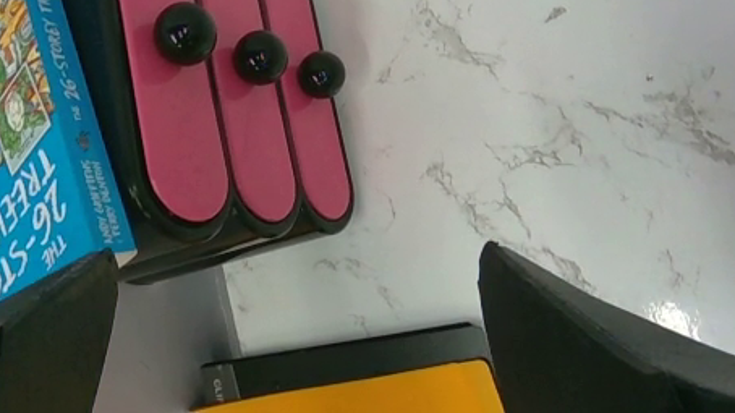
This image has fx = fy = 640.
From the end effector fingertips to the blue paperback book it is 20 centimeters.
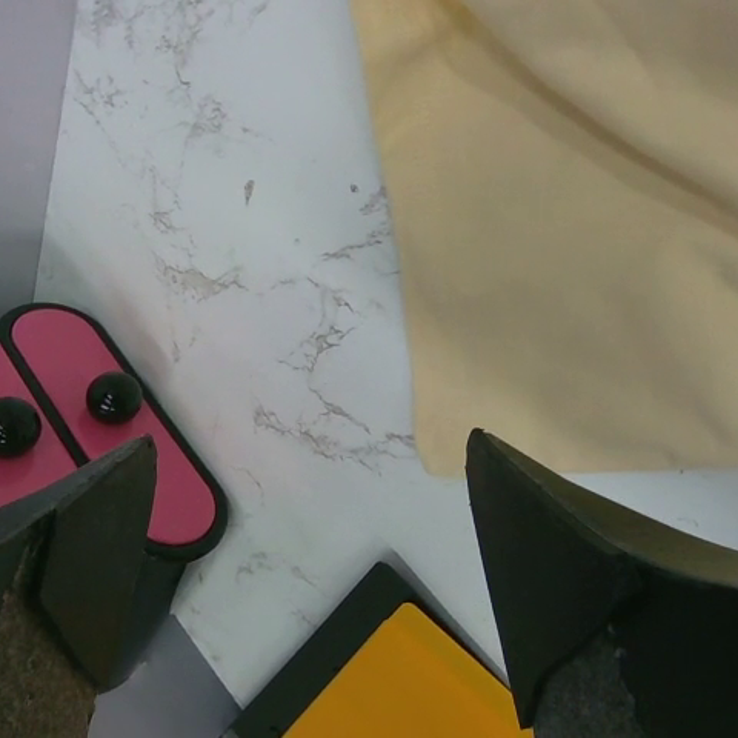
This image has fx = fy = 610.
From the end effector fingertips to the yellow cloth at (592,168) it is 12 centimeters.
